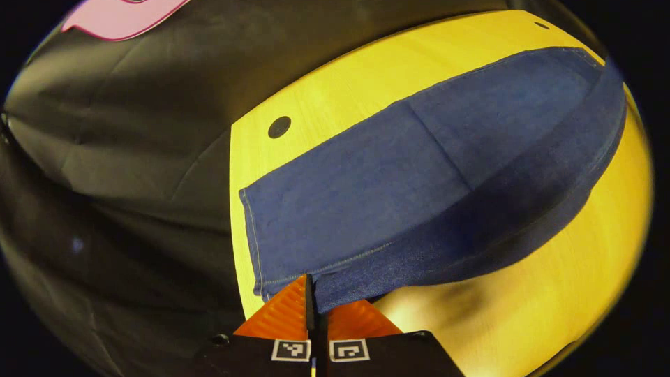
Tell me how far it is between the spot at pixel (x=167, y=270) and the spot at pixel (x=129, y=233).
a. 5 in
b. 7 in
c. 10 in
b
Estimate, in the real 3D scene, the distance from the spot at pixel (x=344, y=87) to the spot at pixel (x=288, y=215).
a. 12 in
b. 18 in
c. 40 in
d. 27 in
a
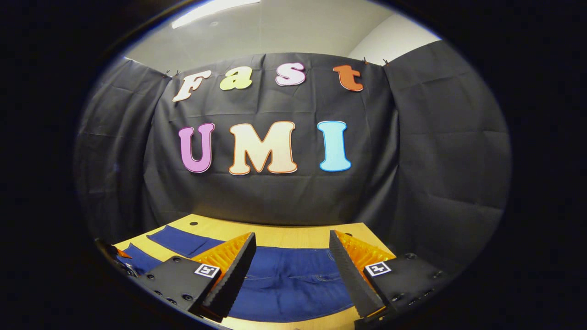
Tell me how far it is between the table located at (x=298, y=233) and the spot at pixel (x=376, y=92).
a. 22 in
b. 11 in
c. 6 in
d. 42 in
d
Estimate, in the real 3D scene, the distance from the spot at pixel (x=292, y=248) to the spot at pixel (x=213, y=178).
a. 22 in
b. 11 in
c. 45 in
a
